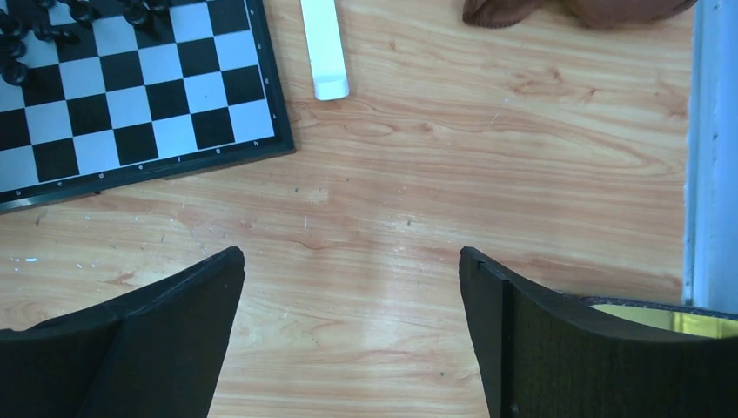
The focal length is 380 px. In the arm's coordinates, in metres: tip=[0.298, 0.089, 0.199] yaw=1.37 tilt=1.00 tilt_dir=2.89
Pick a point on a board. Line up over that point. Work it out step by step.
Board: at (152, 104)
Where the gripper would land: (342, 257)
Gap right in the picture ≈ -0.159 m
Gap up in the picture ≈ 0.126 m
Picture right, in the arm's axes = (cos(yaw), sin(yaw)) = (cos(1.37), sin(1.37)) = (0.199, 0.980)
Picture up, in the arm's axes = (-sin(yaw), cos(yaw)) = (-0.980, 0.199)
Move = gap right × picture right + gap up × picture up = -0.159 × (0.199, 0.980) + 0.126 × (-0.980, 0.199) = (-0.155, -0.131) m
Target = tip + move = (0.298, 0.089) + (-0.155, -0.131) = (0.143, -0.042) m
Distance to move = √((-0.155)² + (-0.131)²) = 0.203 m
Lined up before moving (within 0.02 m)? 0.203 ≥ 0.02, so no
